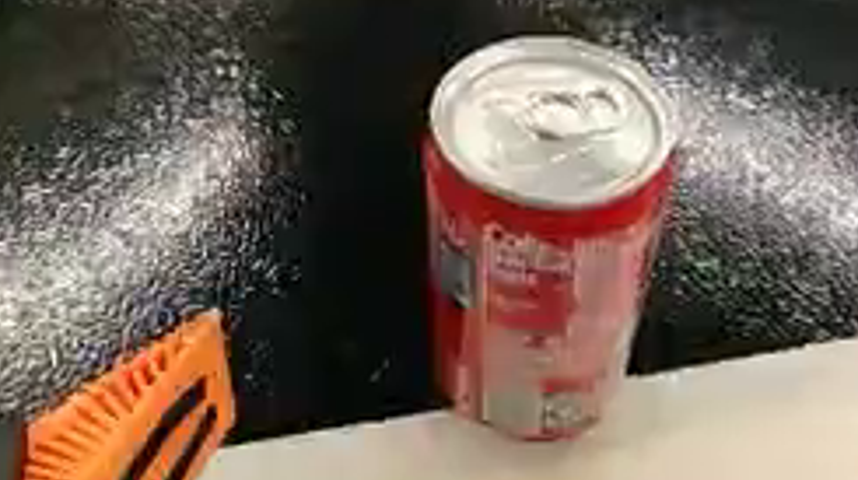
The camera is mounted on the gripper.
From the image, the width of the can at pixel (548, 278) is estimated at 53 mm.
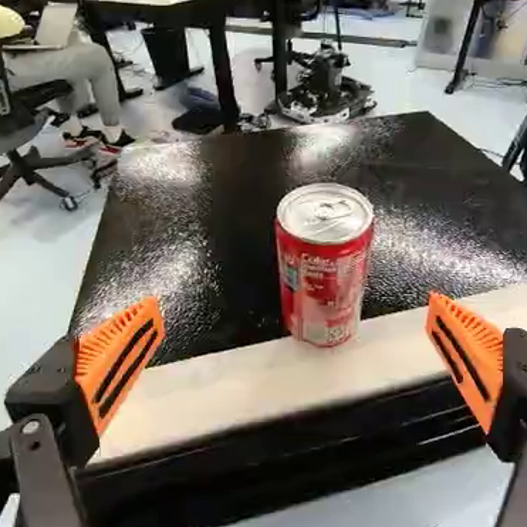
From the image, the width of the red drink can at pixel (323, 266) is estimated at 52 mm.
